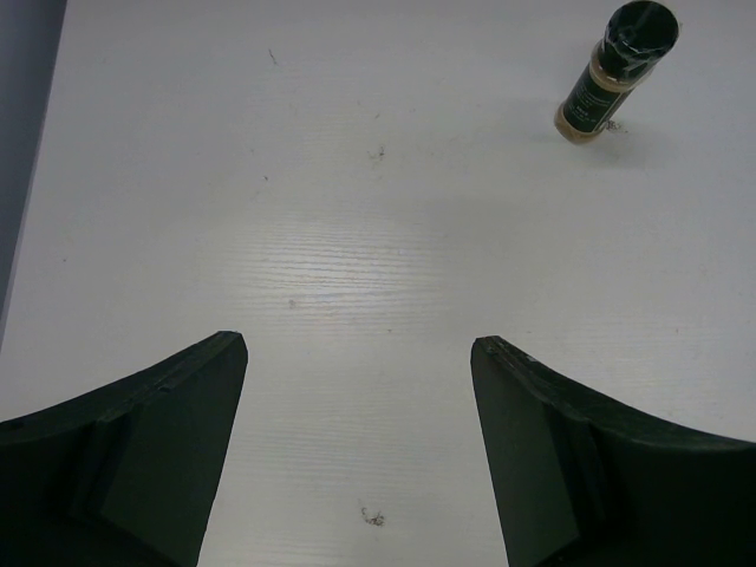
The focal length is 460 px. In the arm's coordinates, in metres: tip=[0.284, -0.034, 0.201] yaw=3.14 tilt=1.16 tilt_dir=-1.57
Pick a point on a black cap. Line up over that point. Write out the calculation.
Black cap: pixel (642, 34)
Where the gripper would land: (365, 387)
Gap right in the image ≈ 0.167 m
Gap up in the image ≈ 0.200 m
Image right, in the arm's axes = (cos(yaw), sin(yaw)) = (cos(3.14), sin(3.14)) = (-1.000, 0.002)
Image up, in the arm's axes = (-sin(yaw), cos(yaw)) = (-0.002, -1.000)
Move = gap right · image right + gap up · image up = 0.167 · (-1.000, 0.002) + 0.200 · (-0.002, -1.000) = (-0.167, -0.200) m
Goal = tip + move = (0.284, -0.034) + (-0.167, -0.200) = (0.117, -0.234) m
Distance to move = √((-0.167)² + (-0.200)²) = 0.261 m
Lined up before the move (within 0.02 m)? 0.261 ≥ 0.02, so no
